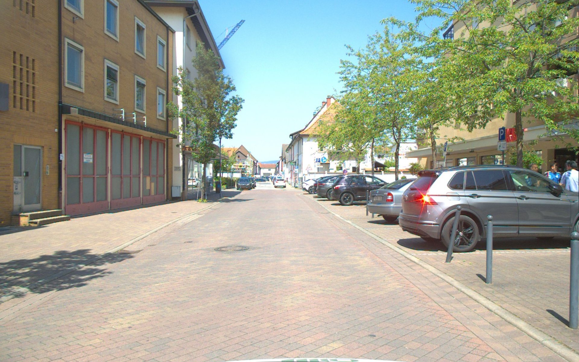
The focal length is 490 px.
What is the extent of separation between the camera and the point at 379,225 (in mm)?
15563

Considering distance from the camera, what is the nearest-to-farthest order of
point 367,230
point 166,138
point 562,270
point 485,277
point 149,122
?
1. point 485,277
2. point 562,270
3. point 367,230
4. point 149,122
5. point 166,138

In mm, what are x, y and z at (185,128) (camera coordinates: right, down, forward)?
(-7023, -3089, 31583)

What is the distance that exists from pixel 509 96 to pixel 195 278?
36.2 feet

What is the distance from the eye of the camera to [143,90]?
25615 mm

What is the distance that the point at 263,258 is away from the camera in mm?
9431

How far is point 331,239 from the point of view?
40.4 ft

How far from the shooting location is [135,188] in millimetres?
24369

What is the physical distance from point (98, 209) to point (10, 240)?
863 centimetres

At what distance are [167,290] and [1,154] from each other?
10362 mm

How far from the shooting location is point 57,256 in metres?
10.0

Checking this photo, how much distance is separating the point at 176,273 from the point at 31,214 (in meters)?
9.36

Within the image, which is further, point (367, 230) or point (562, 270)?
point (367, 230)

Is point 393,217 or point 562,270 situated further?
point 393,217

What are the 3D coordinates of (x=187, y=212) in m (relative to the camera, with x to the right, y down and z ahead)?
(-4.85, 1.49, 22.10)

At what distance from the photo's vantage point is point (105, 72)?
69.2ft

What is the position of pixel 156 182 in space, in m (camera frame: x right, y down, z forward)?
(-7.76, 0.21, 27.33)

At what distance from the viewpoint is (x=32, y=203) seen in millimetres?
15932

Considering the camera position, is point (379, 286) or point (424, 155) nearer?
point (379, 286)

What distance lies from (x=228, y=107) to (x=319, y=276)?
23.0m

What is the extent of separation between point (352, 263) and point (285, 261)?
4.12ft

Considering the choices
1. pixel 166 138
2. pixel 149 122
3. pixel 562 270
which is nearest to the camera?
pixel 562 270

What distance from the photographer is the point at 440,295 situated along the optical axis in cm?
645
